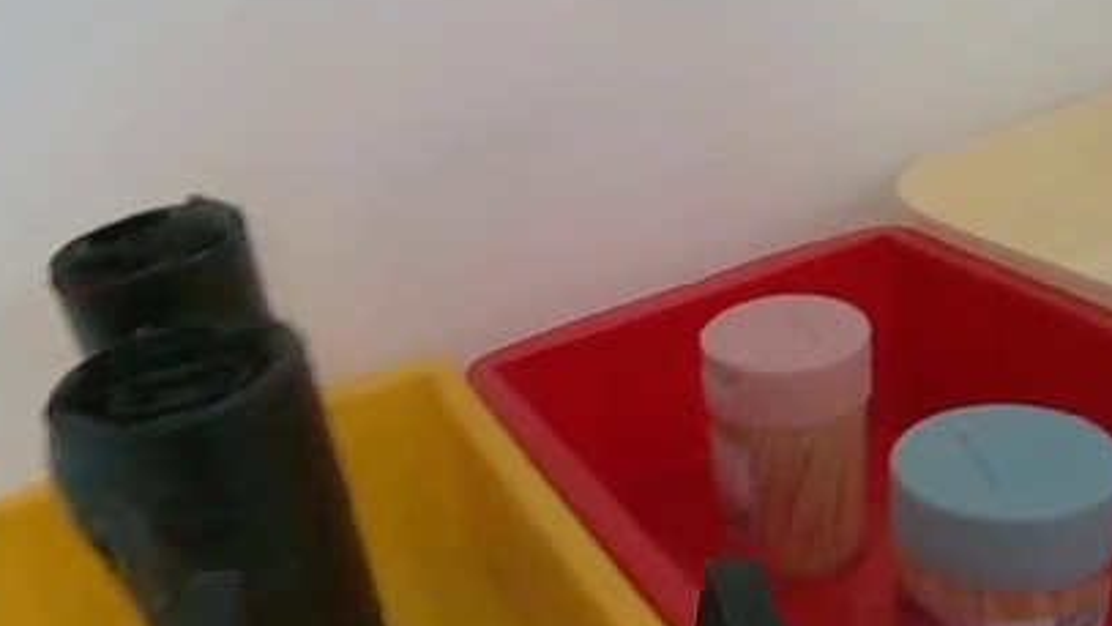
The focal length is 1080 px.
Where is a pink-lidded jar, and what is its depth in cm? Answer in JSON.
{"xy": [785, 356], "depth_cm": 31.7}
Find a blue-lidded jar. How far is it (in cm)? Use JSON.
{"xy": [1004, 487], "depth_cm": 23.5}
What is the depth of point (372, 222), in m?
0.392
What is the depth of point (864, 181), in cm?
46.0
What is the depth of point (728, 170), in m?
0.436
